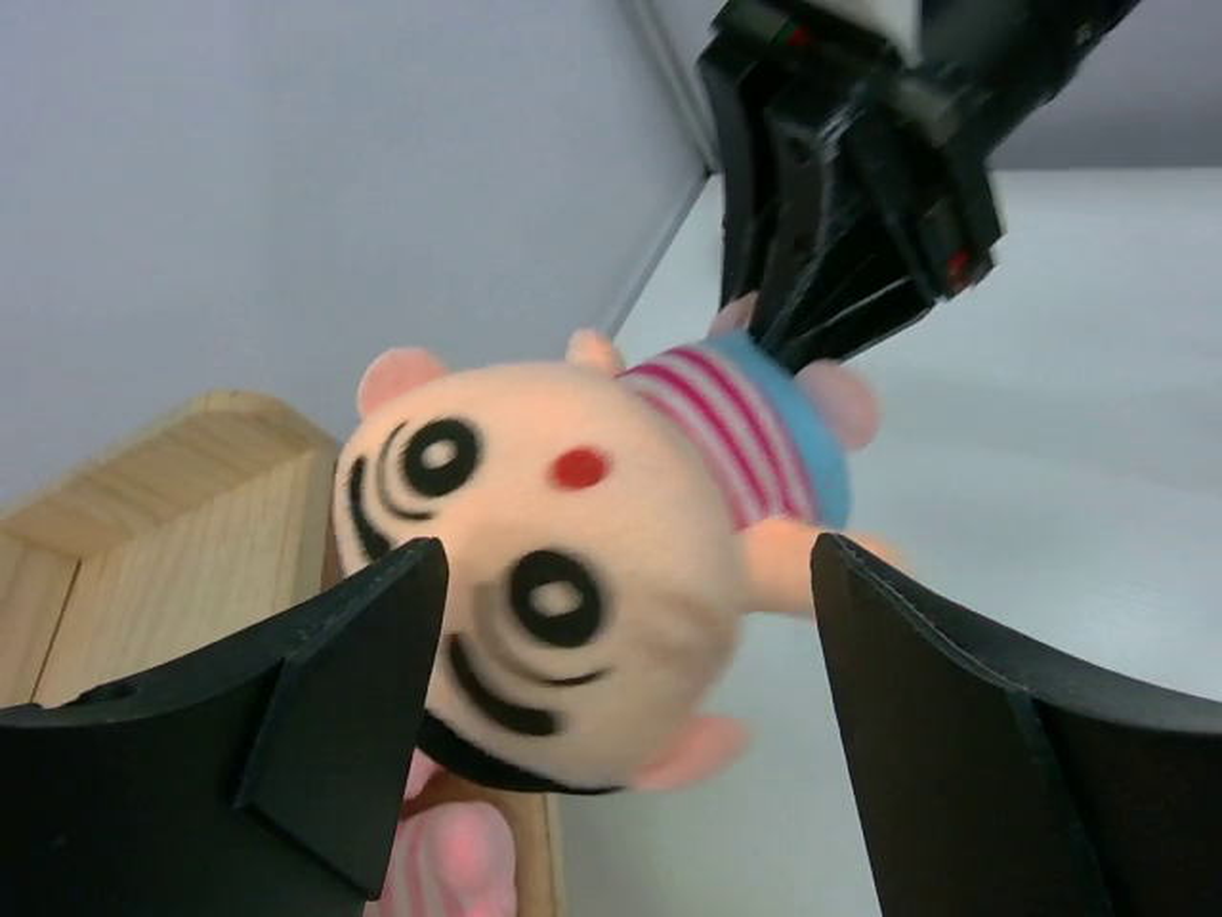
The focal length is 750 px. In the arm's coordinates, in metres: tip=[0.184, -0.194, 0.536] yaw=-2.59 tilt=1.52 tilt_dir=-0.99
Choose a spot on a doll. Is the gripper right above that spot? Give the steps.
Doll: at (617, 511)
Going straight down, the gripper lands at: (696, 622)
Gap right in the image: about -0.009 m
Gap up in the image: about 0.022 m
Image right, in the arm's axes = (cos(yaw), sin(yaw)) = (cos(-2.59), sin(-2.59)) = (-0.852, -0.524)
Image up, in the arm's axes = (-sin(yaw), cos(yaw)) = (0.524, -0.852)
Move = gap right * image right + gap up * image up = -0.009 * (-0.852, -0.524) + 0.022 * (0.524, -0.852) = (0.019, -0.014) m
Goal = tip + move = (0.184, -0.194) + (0.019, -0.014) = (0.203, -0.208) m
Length of the move = sqrt(0.019^2 + (-0.014)^2) = 0.024 m
Lined up (within 0.02 m)? 0.024 >= 0.02, so no
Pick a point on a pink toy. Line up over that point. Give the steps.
Pink toy: at (451, 860)
Going straight down, the gripper lands at: (696, 622)
Gap right in the image: about -0.225 m
Gap up in the image: about -0.011 m
Image right, in the arm's axes = (cos(yaw), sin(yaw)) = (cos(-2.59), sin(-2.59)) = (-0.852, -0.524)
Image up, in the arm's axes = (-sin(yaw), cos(yaw)) = (0.524, -0.852)
Move = gap right * image right + gap up * image up = -0.225 * (-0.852, -0.524) + (-0.011) * (0.524, -0.852) = (0.186, 0.127) m
Goal = tip + move = (0.184, -0.194) + (0.186, 0.127) = (0.370, -0.067) m
Length of the move = sqrt(0.186^2 + 0.127^2) = 0.225 m
Lined up before the move (within 0.02 m)? 0.225 >= 0.02, so no
